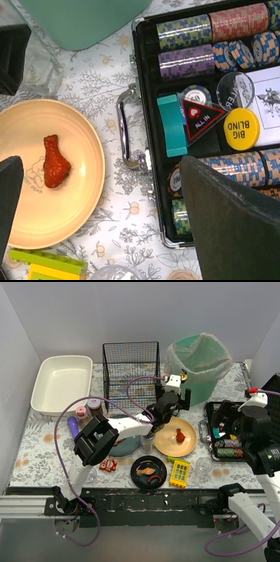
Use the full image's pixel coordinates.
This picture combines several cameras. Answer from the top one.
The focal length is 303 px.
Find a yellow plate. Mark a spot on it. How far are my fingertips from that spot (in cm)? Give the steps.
Where the fingertips would meet: pixel (100, 163), depth ≈ 14.9 cm
Yellow plate: pixel (35, 171), depth ≈ 42.5 cm
Ahead = object depth - fingertip depth = 42.5 - 14.9 = 27.6 cm
Right of the fingertips ≈ -9.5 cm
Down from the fingertips ≈ 4.7 cm
Total distance = √(ahead² + right² + down²) = √(27.6² + (-9.5)² + 4.7²) = 29.6 cm
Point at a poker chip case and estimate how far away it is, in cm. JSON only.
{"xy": [242, 91], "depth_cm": 36.6}
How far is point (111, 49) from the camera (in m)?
0.453
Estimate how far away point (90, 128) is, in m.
0.400
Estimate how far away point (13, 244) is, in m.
0.383
